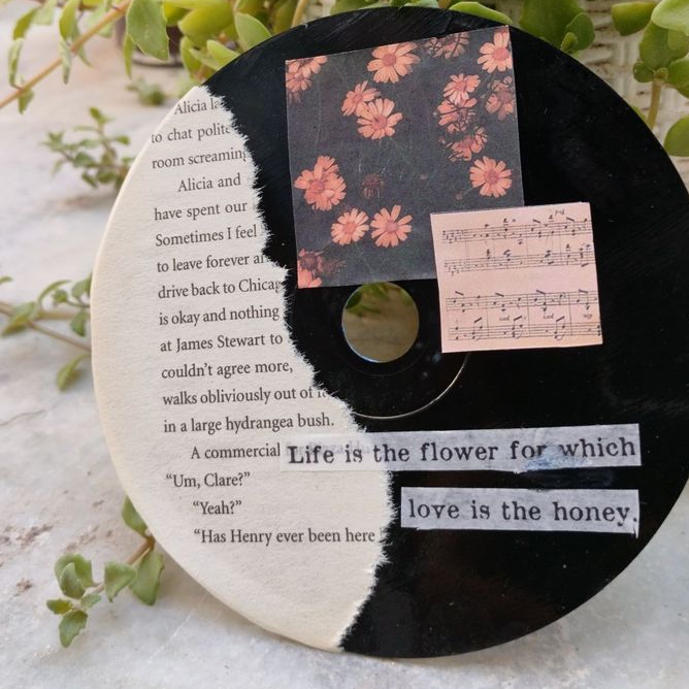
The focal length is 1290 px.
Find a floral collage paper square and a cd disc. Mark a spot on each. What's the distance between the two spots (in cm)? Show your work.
Floral collage paper square: at (396, 152), depth: about 24.3 cm
Cd disc: at (340, 417), depth: about 24.6 cm
Gap across the image: about 5.1 cm
Depth gap = 24.6 - 24.3 = 0.3 cm
Straight-line distance = sqrt(gap across the image^2 + depth gap^2) = sqrt(5.1^2 + 0.3^2) = 5.1 cm
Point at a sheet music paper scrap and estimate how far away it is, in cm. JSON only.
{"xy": [517, 279], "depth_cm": 23.7}
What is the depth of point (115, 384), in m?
0.26
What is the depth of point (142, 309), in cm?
25.5
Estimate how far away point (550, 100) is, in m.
0.24
